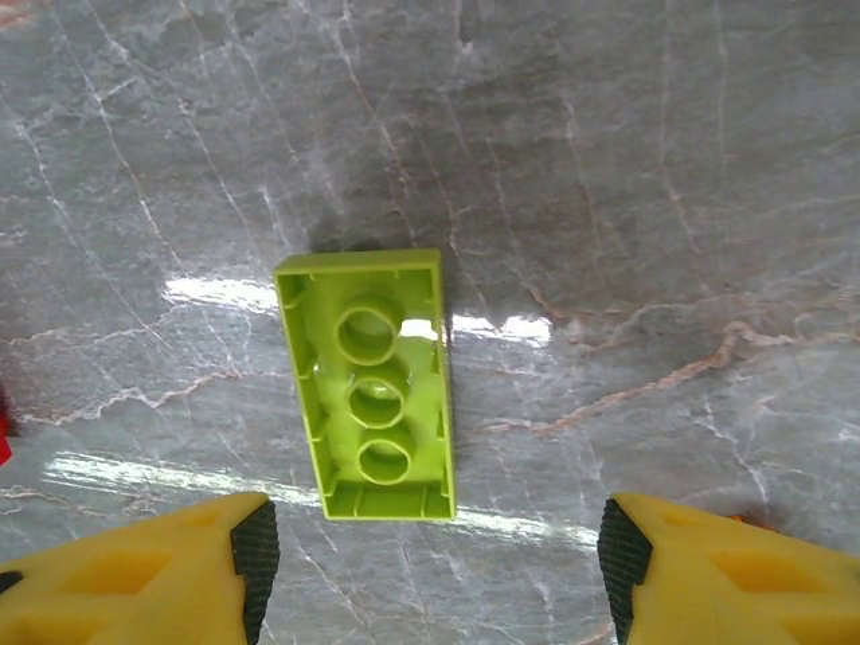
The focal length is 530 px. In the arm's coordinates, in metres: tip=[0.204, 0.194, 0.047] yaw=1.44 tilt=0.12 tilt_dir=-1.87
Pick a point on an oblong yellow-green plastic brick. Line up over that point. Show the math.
Oblong yellow-green plastic brick: at (370, 383)
Going straight down, the gripper lands at: (450, 428)
Gap right in the image ≈ -0.017 m
Gap up in the image ≈ 0.010 m
Image right, in the arm's axes = (cos(yaw), sin(yaw)) = (cos(1.44), sin(1.44)) = (0.130, 0.991)
Image up, in the arm's axes = (-sin(yaw), cos(yaw)) = (-0.991, 0.130)
Move = gap right × image right + gap up × image up = -0.017 × (0.130, 0.991) + 0.010 × (-0.991, 0.130) = (-0.012, -0.016) m
Target = tip + move = (0.204, 0.194) + (-0.012, -0.016) = (0.192, 0.178) m
Distance to move = √((-0.012)² + (-0.016)²) = 0.02000 m
Already lined up (within 0.02 m)? 0.02000 ≥ 0.02, so no
